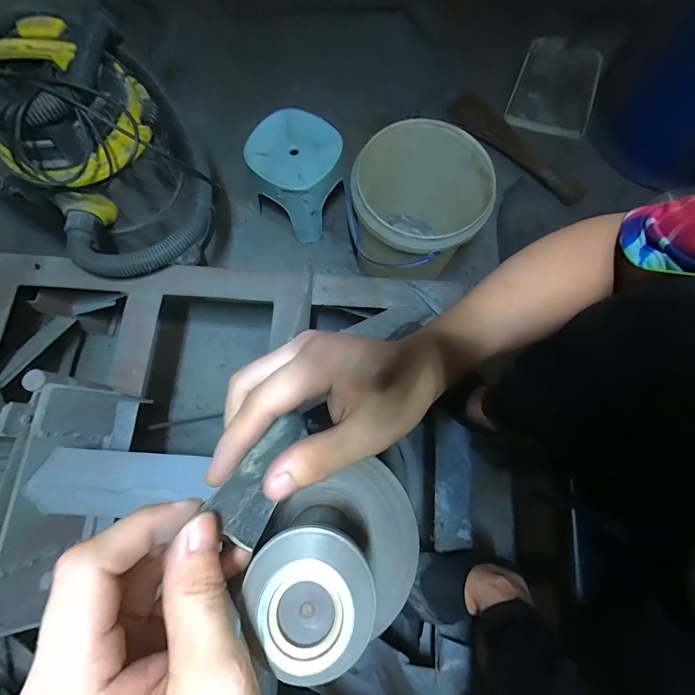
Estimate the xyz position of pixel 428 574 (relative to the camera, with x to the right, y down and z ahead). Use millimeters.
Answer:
(112, 315, 486)

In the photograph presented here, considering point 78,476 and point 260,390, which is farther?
point 78,476

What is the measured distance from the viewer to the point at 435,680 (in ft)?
1.601

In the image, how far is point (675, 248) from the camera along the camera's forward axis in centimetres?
22.4

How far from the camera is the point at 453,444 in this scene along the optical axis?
571 mm

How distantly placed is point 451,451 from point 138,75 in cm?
86.5

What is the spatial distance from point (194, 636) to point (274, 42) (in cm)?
133.1

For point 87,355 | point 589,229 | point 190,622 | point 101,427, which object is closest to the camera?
point 190,622

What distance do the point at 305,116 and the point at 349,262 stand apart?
348 mm

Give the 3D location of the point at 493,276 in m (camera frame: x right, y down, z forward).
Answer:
(0.113, -0.055, 0.271)

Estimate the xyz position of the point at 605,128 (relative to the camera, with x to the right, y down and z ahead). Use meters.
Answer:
(0.637, -0.540, 0.864)

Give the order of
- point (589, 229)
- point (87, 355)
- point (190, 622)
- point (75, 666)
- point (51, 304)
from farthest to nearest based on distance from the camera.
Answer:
point (87, 355), point (51, 304), point (589, 229), point (190, 622), point (75, 666)

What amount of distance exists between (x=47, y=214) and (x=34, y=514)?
1.787 ft

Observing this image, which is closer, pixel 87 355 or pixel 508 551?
pixel 508 551

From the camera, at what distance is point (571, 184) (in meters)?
0.953

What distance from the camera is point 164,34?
3.698 feet

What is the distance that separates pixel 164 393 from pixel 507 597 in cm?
83.8

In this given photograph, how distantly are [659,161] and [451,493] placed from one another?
107.4 cm

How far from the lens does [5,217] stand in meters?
0.652

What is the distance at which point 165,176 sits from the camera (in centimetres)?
74.6

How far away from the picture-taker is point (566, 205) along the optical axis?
95.9 centimetres

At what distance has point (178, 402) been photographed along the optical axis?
2.816 feet

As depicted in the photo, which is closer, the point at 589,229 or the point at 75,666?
the point at 75,666
